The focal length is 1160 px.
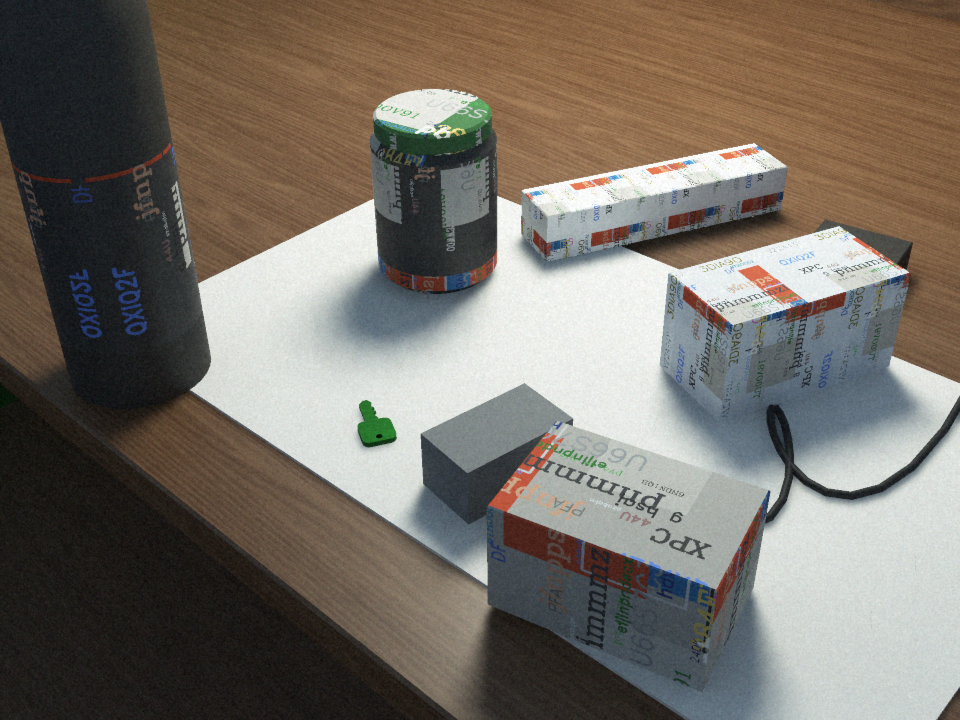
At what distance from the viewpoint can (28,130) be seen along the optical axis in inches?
23.77

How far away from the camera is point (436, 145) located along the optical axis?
742mm

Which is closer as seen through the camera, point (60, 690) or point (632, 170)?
point (632, 170)

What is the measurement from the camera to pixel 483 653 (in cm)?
55.0

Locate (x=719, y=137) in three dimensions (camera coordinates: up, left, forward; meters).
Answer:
(0.196, -0.211, 1.019)

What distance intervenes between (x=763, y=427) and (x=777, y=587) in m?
0.129

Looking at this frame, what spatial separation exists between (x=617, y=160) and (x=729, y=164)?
4.94 inches

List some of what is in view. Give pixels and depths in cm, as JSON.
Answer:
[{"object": "key", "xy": [374, 427], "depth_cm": 68.3}]

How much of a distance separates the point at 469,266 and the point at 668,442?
0.204m

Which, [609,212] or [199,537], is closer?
[199,537]

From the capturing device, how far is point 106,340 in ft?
2.220

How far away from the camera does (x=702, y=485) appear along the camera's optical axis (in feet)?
1.783

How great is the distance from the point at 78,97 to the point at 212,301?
0.766 feet

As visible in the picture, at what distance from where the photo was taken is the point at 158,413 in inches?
27.77

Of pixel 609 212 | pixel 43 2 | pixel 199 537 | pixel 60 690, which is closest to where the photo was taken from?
pixel 43 2

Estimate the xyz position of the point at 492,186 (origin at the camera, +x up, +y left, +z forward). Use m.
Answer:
(0.118, -0.008, 0.784)

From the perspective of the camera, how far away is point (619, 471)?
0.552 metres

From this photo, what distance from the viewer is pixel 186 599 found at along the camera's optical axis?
1.759 meters
